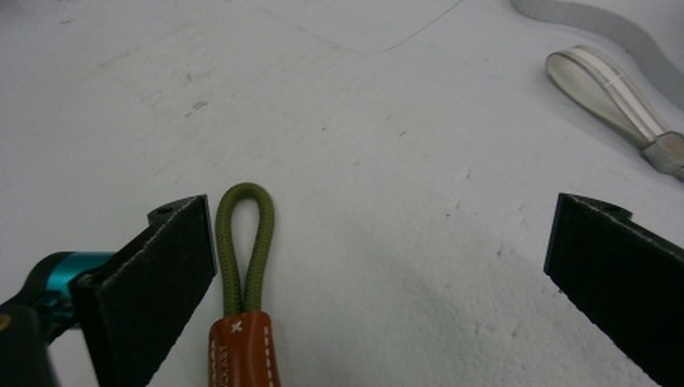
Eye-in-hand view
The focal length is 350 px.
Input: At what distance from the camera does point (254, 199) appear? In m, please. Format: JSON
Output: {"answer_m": 0.173}
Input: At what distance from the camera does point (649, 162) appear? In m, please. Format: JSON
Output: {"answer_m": 0.172}
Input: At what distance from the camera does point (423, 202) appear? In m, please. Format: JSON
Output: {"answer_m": 0.166}
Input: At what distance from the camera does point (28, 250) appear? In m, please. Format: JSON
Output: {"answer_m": 0.164}
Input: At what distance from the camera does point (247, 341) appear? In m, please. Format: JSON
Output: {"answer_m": 0.122}
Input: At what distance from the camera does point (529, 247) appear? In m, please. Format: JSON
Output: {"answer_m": 0.149}
